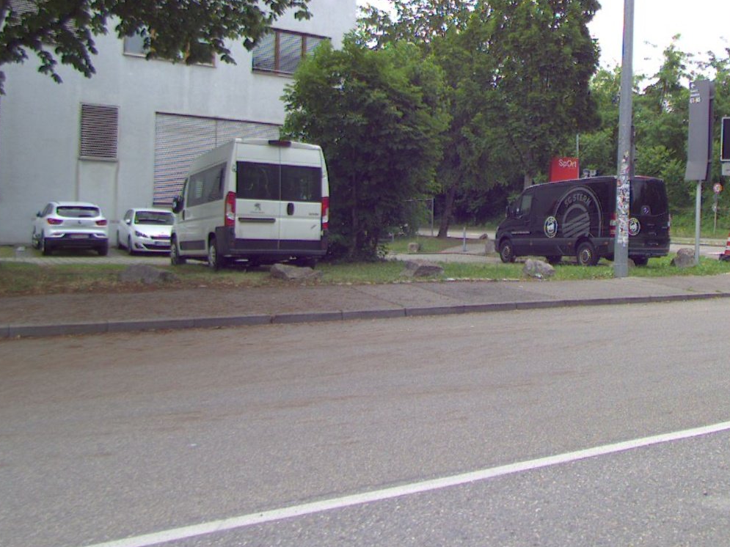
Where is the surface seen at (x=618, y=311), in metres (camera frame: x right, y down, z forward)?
(3.85, 0.57, 10.65)

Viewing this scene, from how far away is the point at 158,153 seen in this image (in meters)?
28.5

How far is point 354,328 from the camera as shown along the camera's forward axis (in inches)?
361

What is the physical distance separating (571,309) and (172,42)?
1023 centimetres

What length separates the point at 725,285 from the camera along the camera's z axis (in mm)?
13836

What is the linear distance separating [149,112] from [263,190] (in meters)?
16.3

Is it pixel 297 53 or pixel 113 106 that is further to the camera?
pixel 113 106

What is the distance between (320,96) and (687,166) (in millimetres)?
10347

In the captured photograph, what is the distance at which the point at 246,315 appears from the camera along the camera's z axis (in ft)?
32.2

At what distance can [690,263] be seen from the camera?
17.2m

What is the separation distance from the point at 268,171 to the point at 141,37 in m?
3.77

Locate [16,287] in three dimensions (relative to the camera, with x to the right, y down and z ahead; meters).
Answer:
(-4.93, 0.16, 11.07)

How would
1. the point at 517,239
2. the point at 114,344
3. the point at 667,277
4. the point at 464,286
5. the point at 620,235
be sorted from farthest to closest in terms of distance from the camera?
the point at 517,239, the point at 620,235, the point at 667,277, the point at 464,286, the point at 114,344

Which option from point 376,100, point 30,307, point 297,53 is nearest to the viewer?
point 30,307

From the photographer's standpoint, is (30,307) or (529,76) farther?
(529,76)

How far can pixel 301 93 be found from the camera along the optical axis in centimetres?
1833

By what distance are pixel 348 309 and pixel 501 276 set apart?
4.96 m

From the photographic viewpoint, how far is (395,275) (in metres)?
13.5

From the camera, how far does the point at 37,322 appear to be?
885 cm

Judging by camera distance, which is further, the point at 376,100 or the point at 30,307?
the point at 376,100

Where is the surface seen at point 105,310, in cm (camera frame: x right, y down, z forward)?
(-319, 42, 951)

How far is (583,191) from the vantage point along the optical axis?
719 inches

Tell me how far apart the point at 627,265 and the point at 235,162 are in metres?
9.14
